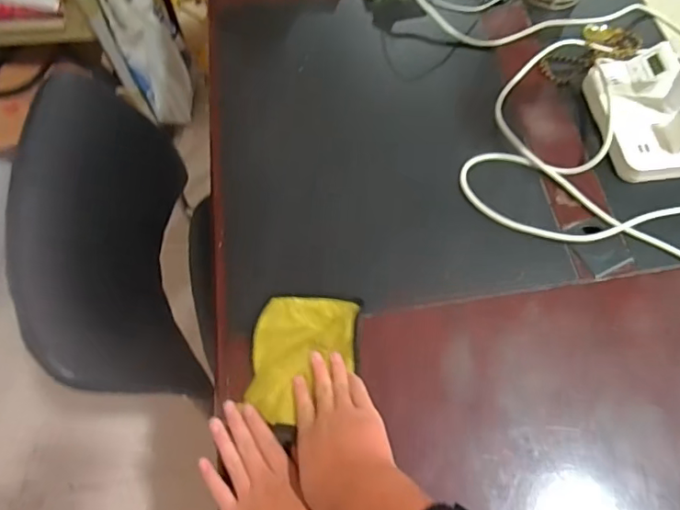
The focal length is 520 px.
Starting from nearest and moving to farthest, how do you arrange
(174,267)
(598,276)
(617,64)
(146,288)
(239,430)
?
(239,430)
(598,276)
(617,64)
(146,288)
(174,267)

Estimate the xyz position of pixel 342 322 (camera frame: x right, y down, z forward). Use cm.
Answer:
(0.4, 7.2, 58.1)

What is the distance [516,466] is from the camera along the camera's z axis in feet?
1.749

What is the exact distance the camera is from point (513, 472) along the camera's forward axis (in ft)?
1.740

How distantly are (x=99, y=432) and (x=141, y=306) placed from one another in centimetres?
68.3

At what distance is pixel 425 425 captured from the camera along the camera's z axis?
0.548 meters

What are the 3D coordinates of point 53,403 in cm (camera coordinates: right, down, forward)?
(-67.7, 34.8, 129.1)

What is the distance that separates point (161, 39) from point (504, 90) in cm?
101.5

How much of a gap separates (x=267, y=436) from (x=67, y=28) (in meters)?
1.121

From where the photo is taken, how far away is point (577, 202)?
2.118 ft

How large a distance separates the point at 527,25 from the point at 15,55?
1.277 m

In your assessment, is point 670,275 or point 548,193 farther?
point 548,193

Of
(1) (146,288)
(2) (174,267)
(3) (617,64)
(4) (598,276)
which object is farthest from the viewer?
(2) (174,267)

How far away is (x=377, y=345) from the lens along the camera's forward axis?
1.911ft

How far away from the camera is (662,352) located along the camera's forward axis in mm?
561

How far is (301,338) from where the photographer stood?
0.591 meters

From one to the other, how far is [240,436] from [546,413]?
0.315m

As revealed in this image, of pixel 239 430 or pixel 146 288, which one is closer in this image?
pixel 239 430

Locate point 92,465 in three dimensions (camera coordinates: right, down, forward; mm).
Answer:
(-574, 484, 1273)

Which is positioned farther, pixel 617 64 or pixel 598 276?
pixel 617 64

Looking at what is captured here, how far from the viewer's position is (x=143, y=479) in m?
1.259

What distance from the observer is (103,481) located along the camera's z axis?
126.8cm

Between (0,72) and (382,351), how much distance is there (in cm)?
133.0
